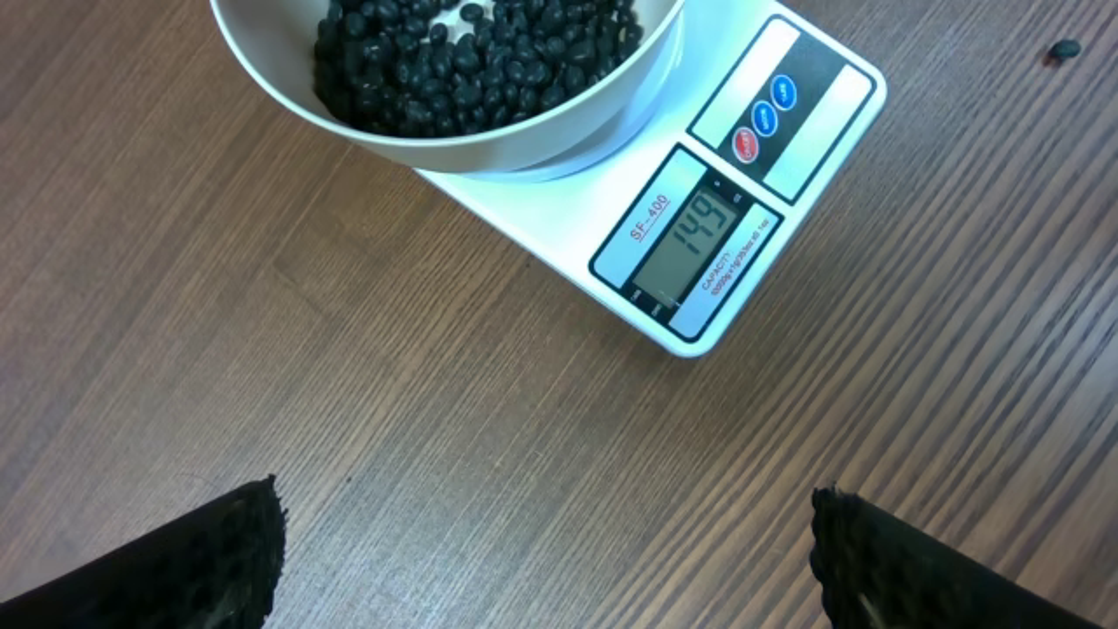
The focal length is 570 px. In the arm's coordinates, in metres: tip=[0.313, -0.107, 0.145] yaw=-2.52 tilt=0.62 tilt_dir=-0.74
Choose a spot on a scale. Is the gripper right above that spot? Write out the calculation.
Scale: at (661, 212)
Where the gripper would land: (610, 447)
Error right in the image ≈ 0.023 m
Error up in the image ≈ 0.099 m
Image right, in the arm's axes = (cos(yaw), sin(yaw)) = (cos(-2.52), sin(-2.52)) = (-0.813, -0.582)
Image up, in the arm's axes = (-sin(yaw), cos(yaw)) = (0.582, -0.813)
Move = error right × image right + error up × image up = 0.023 × (-0.813, -0.582) + 0.099 × (0.582, -0.813) = (0.039, -0.094) m
Target = tip + move = (0.313, -0.107) + (0.039, -0.094) = (0.352, -0.201) m
Distance to move = √(0.039² + (-0.094)²) = 0.102 m
Lined up (within 0.02 m)? 0.102 ≥ 0.02, so no
